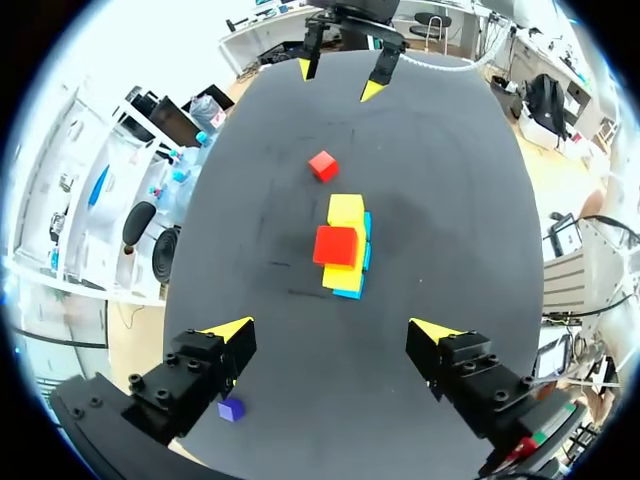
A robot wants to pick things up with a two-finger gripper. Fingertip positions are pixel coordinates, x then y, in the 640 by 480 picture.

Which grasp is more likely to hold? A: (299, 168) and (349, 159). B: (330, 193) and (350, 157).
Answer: A

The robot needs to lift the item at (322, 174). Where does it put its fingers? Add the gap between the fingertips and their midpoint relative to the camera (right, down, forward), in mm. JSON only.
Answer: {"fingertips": [[311, 180], [338, 160]], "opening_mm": 54, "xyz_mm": [-8, -116, 315]}

